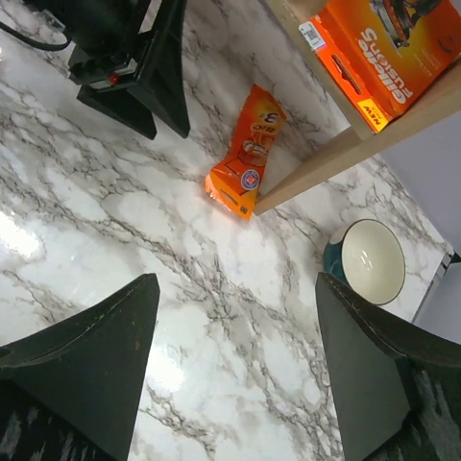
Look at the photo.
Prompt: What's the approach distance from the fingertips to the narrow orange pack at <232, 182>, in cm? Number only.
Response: 25.6

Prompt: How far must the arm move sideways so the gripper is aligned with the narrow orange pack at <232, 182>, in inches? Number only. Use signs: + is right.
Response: -0.6

